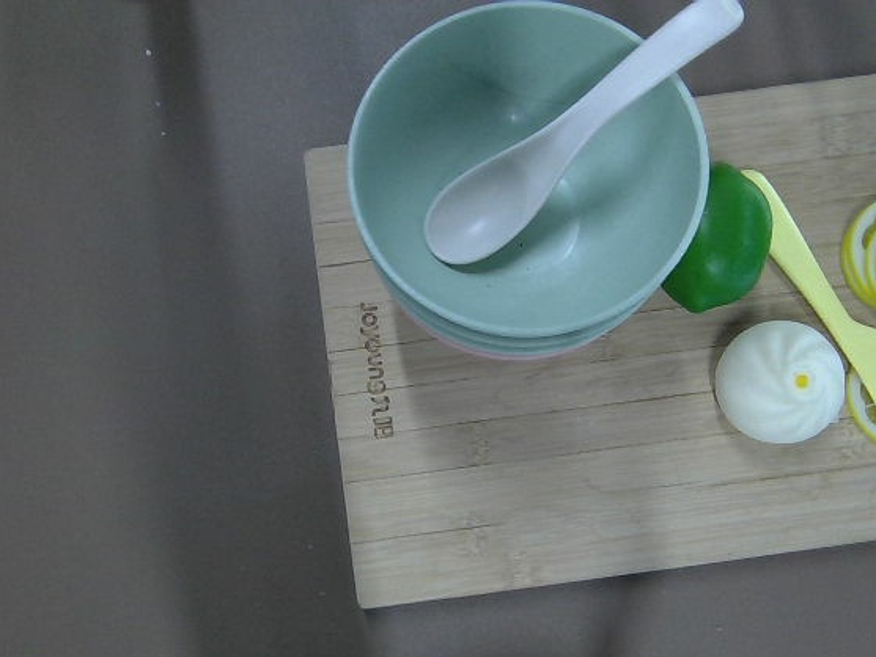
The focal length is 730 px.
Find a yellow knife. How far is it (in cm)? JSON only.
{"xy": [845, 315], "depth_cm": 37.0}
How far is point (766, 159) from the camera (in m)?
0.384
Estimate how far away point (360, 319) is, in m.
0.378
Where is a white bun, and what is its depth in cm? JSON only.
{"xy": [780, 382], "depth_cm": 34.0}
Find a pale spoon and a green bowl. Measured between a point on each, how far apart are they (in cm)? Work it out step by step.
Pale spoon: at (483, 212), depth ≈ 31.6 cm
Green bowl: at (625, 175), depth ≈ 31.5 cm
Difference in the image plane ≈ 6.3 cm
Depth difference = 31.6 − 31.5 = 0.1 cm
Total distance = √(difference in the image plane² + depth difference²) = √(6.3² + 0.1²) = 6.3 cm
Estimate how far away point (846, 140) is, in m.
0.385
